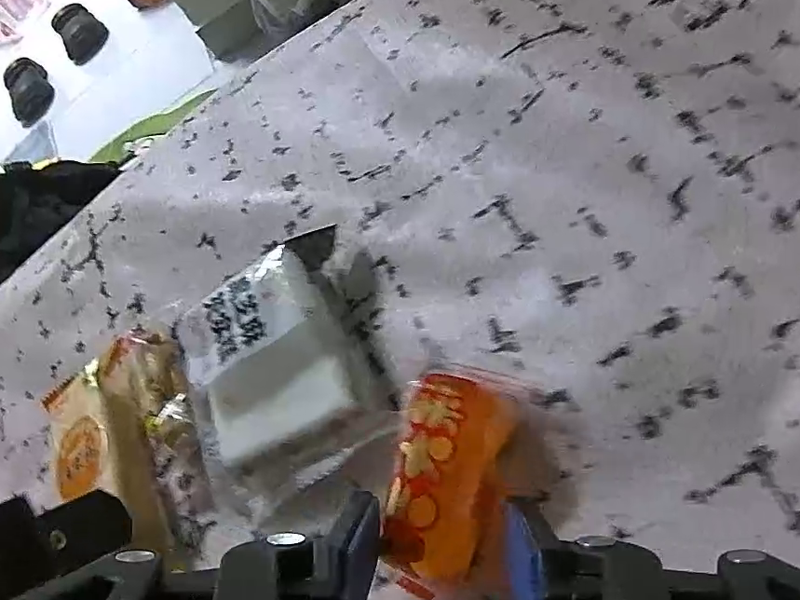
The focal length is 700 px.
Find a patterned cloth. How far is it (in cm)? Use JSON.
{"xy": [722, 147], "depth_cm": 17.5}
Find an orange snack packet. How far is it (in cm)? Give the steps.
Location: (442, 509)
Opposite edges: (428, 579), (469, 377)
Apparent size = √((469 − 428)² + (579 − 377)²) = 206 px
Physical size ≈ 4.4 cm
Depth = focal length × physical size / apparent size = 700 × 4.4 / 206 = 15.0 cm
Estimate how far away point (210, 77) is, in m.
1.135
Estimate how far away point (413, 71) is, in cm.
24.7
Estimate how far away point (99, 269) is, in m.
0.283
